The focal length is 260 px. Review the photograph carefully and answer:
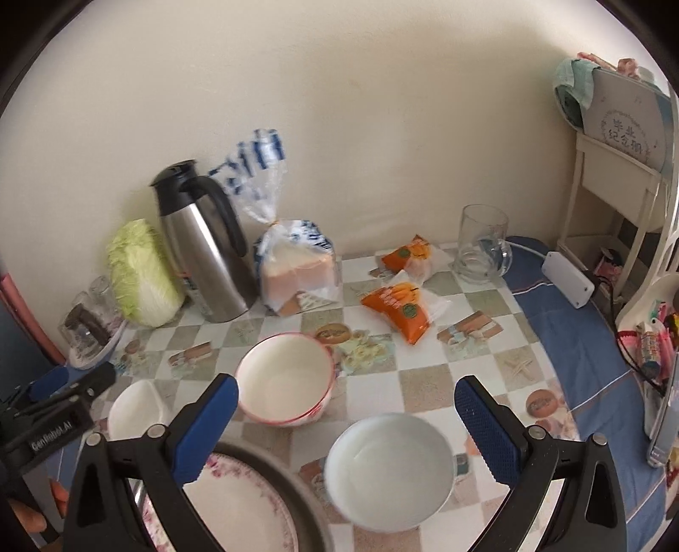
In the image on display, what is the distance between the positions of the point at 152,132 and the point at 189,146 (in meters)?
0.10

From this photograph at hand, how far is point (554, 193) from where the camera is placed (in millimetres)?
413

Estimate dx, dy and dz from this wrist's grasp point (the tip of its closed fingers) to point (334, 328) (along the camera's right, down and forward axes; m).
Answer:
(-0.016, 0.006, 0.256)

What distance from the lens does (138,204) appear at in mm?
405

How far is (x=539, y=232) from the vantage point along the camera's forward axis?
0.48 meters

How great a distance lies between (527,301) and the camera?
0.36 m

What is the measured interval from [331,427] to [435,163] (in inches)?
17.64

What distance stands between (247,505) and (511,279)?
51.5 centimetres

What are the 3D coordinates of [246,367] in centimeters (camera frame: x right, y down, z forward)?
(-11.6, 8.1, 28.5)

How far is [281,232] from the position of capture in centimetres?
34.9

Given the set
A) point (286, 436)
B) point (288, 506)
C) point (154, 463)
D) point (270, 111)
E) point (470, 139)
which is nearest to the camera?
point (154, 463)

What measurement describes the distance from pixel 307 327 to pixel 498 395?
28.8 cm

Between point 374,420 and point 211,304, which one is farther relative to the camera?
point 211,304

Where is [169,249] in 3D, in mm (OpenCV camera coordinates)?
(-282, -80, 347)

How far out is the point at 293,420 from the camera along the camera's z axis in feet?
0.75

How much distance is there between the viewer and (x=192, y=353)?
38.3 cm

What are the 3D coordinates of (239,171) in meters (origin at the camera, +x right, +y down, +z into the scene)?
(-0.138, -0.168, 0.295)

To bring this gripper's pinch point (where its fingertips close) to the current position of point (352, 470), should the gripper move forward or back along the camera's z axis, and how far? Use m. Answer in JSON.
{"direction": "forward", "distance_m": 0.083}

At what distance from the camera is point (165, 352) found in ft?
1.28

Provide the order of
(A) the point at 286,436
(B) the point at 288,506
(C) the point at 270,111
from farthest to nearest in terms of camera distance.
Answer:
(C) the point at 270,111 > (A) the point at 286,436 > (B) the point at 288,506

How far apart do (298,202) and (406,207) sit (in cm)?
20.1

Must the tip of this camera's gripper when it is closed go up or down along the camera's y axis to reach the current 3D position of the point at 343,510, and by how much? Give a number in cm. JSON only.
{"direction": "down", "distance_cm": 14.1}

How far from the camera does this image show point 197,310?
18.41 inches

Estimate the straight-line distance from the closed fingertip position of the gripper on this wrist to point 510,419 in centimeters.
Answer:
8.2

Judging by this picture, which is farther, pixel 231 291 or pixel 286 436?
pixel 231 291

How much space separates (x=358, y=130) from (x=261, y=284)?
29.3 cm

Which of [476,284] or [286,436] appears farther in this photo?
[476,284]
